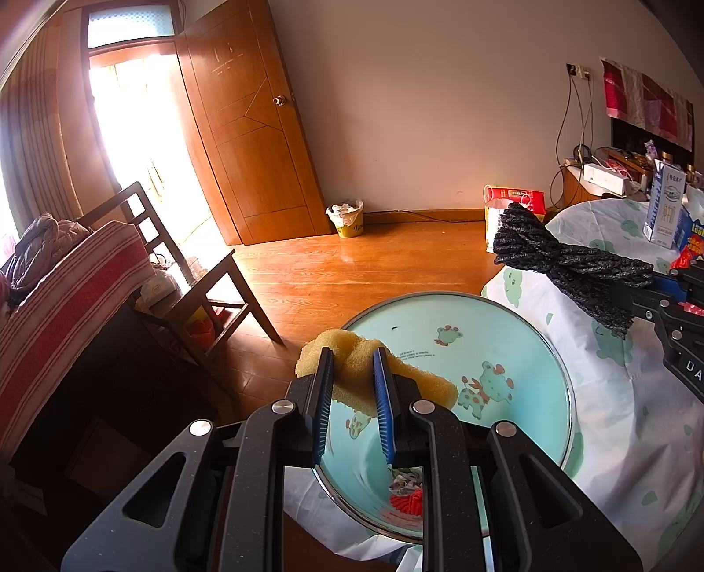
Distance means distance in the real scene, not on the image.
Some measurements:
### Straight-line distance, point 271,104 to point 469,229?
~1.42 m.

### How far from the camera would you say point 271,104 is?
~1.31 m.

### Can you tell if point 318,319 is more than 0.7 m away from the camera? (yes/no)
Yes.

